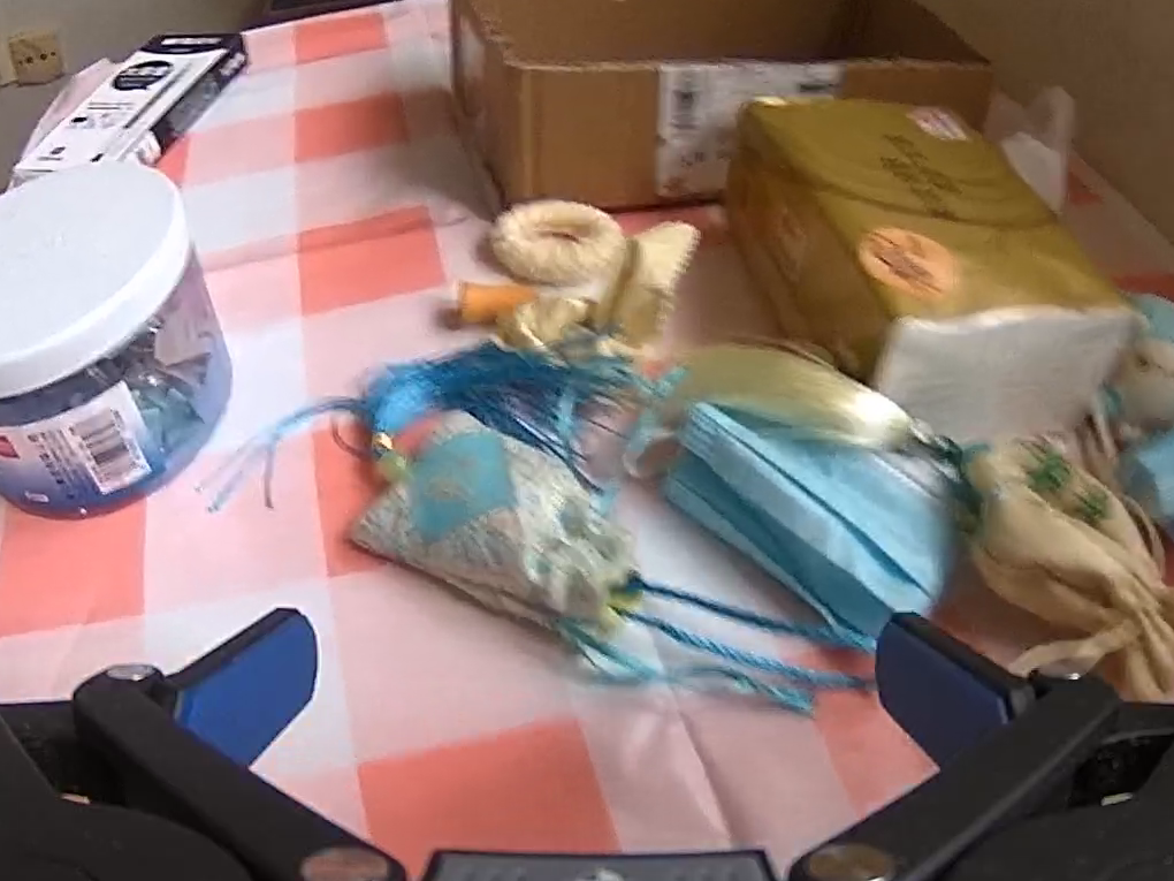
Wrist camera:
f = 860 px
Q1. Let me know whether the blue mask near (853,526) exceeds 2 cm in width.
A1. Yes

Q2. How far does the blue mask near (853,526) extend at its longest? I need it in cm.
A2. About 8.4 cm

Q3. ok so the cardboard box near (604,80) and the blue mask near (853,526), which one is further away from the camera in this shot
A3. The cardboard box

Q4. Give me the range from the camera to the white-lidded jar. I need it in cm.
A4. About 19.6 cm

